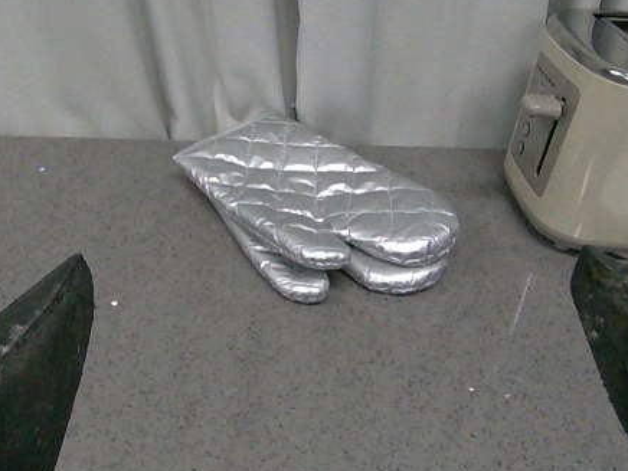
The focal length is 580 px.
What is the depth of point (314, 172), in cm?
58.2
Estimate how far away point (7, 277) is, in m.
0.49
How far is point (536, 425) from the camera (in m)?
0.39
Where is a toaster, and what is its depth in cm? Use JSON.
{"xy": [620, 164], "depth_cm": 46.5}
